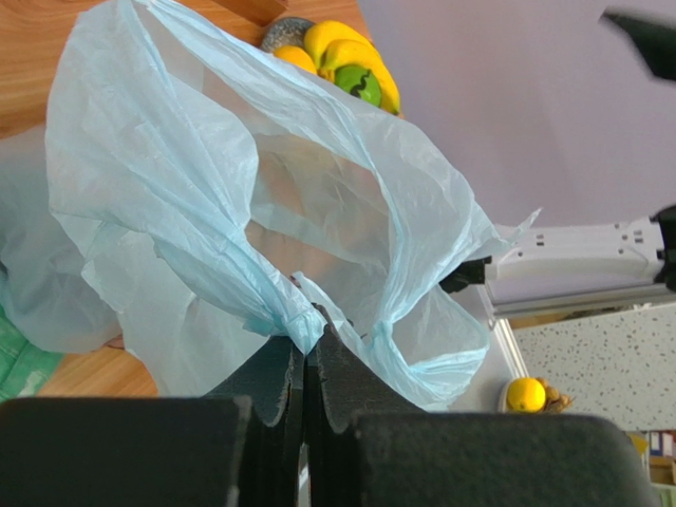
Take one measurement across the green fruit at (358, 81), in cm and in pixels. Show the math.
Physical size ≈ 6.5 cm
Edge pixels: (336, 70), (380, 92)
Apparent size = √((380 − 336)² + (92 − 70)²) = 49 px
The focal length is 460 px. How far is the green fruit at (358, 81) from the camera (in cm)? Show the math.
Distance from the camera = focal length × physical size ÷ apparent size = 460 × 6.5 ÷ 49 = 61.0 cm
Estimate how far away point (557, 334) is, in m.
2.265
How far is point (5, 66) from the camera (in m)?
0.351
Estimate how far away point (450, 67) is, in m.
0.802
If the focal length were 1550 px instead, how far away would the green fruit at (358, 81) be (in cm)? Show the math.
Distance from the camera = focal length × physical size ÷ apparent size = 1550 × 6.5 ÷ 49 = 205.6 cm
